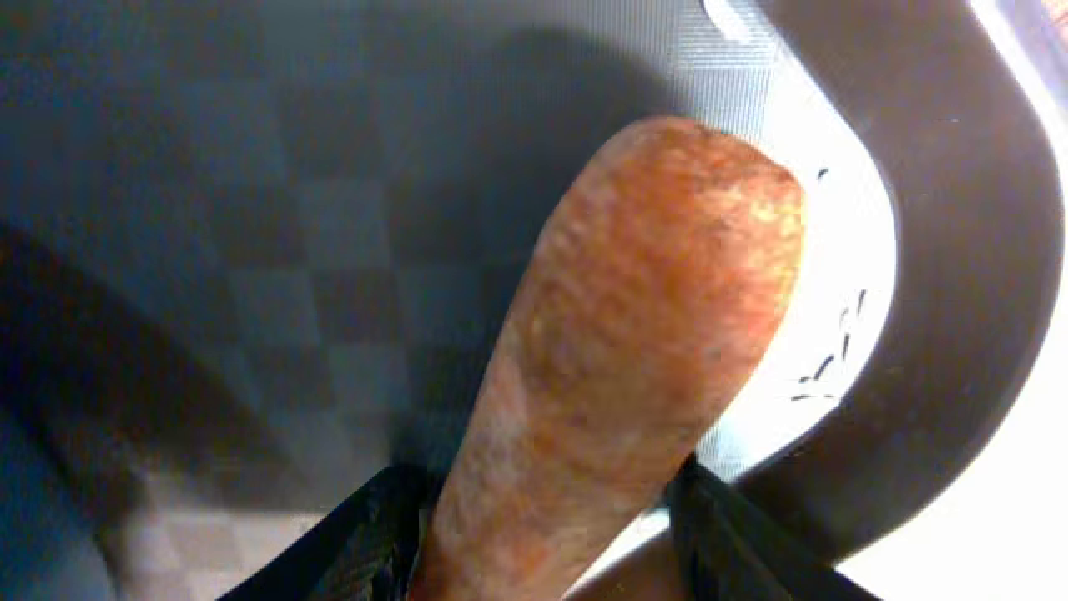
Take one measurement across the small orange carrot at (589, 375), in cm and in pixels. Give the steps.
Real size ≈ 2.9 cm
Endpoints: (499, 337), (711, 427)
Apparent size = √((711 − 499)² + (427 − 337)²) = 230 px
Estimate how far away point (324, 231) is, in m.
0.075
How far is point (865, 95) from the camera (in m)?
0.066
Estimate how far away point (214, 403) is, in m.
0.087
